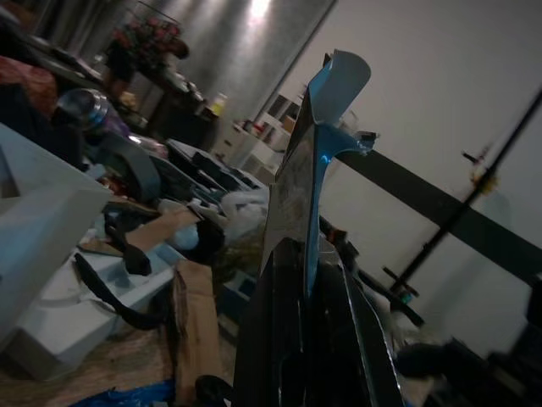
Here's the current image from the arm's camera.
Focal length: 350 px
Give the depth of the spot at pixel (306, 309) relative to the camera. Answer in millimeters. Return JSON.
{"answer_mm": 75}
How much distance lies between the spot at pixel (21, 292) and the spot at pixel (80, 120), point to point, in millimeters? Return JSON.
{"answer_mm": 328}
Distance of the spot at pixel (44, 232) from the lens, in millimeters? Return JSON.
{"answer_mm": 161}
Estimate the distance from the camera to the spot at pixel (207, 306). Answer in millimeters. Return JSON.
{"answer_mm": 305}
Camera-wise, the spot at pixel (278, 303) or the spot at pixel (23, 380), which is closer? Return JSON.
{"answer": "spot at pixel (278, 303)"}
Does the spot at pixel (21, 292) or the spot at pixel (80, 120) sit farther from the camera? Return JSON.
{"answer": "spot at pixel (80, 120)"}
